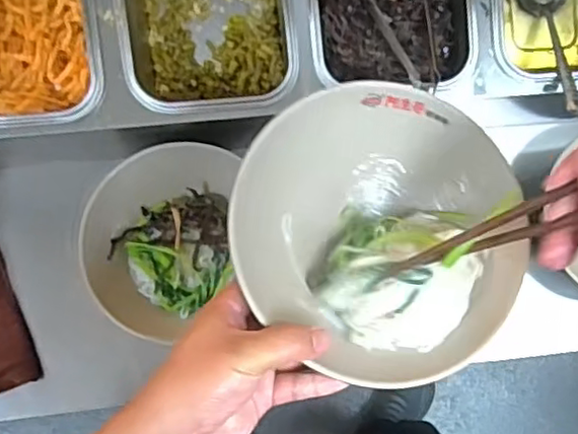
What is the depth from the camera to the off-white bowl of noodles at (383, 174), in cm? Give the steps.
Edges: (379, 82), (379, 389)
Actual span parallel to the image plane ≈ 22.2 cm
Apparent span = 389 - 82 = 307 px
Focal length ≈ 650 px
Depth = focal length · actual span / apparent span = 650 · 22.2 / 307 = 47.0 cm
